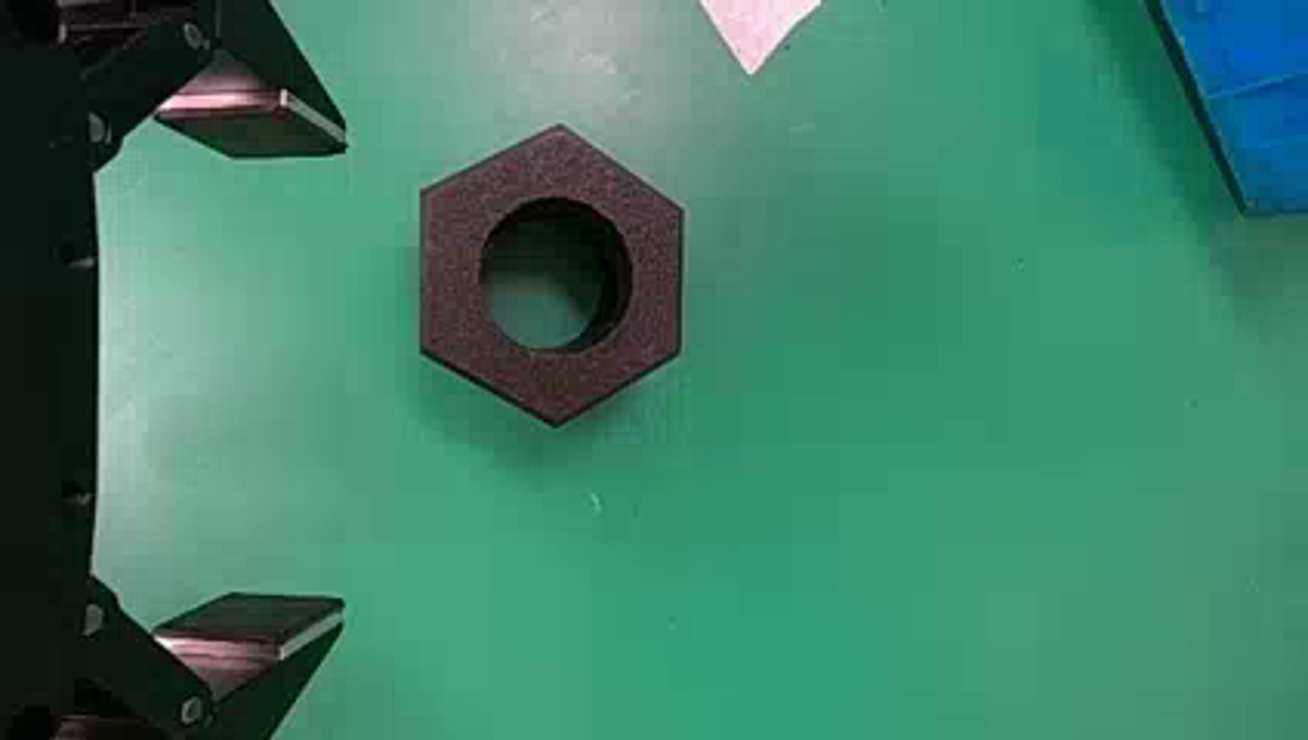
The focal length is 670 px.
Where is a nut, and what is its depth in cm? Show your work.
Pixel: (550, 177)
Opposite edges: (553, 127), (553, 423)
Apparent size = 423 - 127 = 296 px
Physical size ≈ 9.6 cm
Depth = focal length * physical size / apparent size = 670 * 9.6 / 296 = 21.7 cm
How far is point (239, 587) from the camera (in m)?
0.25
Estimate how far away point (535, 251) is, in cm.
26.7
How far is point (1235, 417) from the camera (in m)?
0.38
